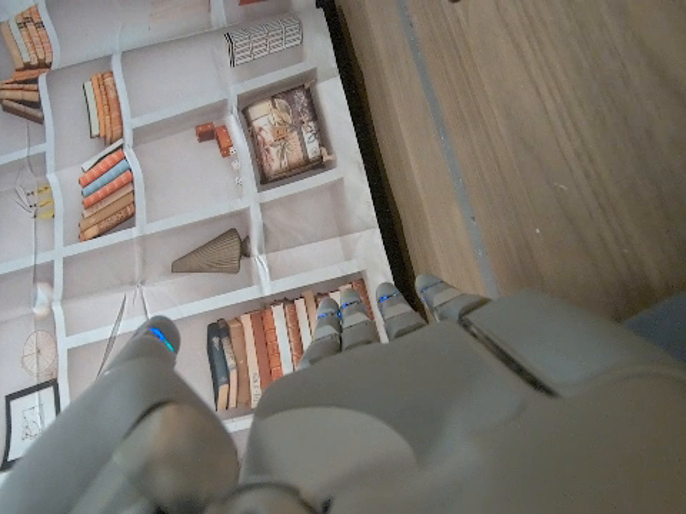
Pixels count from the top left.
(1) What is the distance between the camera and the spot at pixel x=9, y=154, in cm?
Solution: ~53.2 cm
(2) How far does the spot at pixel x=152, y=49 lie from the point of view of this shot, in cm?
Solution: ~57.9 cm
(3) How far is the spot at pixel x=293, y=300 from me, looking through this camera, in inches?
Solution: ~19.1 in
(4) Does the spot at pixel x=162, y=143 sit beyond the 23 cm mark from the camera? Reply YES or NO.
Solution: YES
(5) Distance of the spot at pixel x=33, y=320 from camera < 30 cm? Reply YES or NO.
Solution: NO
